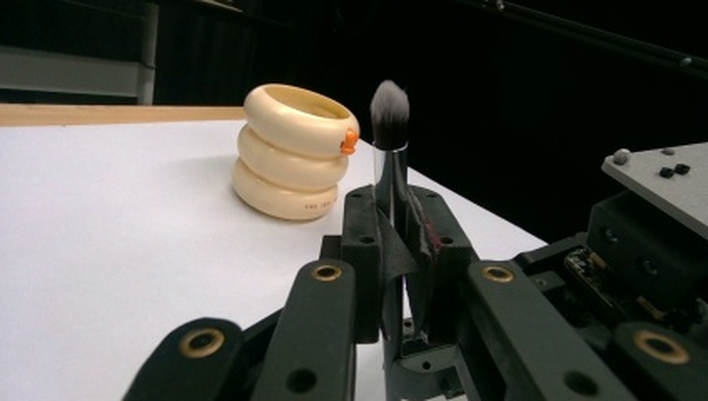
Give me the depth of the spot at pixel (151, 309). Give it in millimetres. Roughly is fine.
approx. 206mm
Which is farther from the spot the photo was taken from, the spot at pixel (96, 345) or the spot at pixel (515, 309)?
the spot at pixel (96, 345)
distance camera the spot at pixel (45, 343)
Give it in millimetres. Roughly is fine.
approx. 172mm
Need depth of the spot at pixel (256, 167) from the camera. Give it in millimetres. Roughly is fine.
approx. 302mm
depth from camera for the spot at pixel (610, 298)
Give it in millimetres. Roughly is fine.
approx. 155mm
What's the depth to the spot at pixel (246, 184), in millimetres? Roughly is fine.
approx. 313mm
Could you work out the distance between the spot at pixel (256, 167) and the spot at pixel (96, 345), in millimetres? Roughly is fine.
approx. 165mm
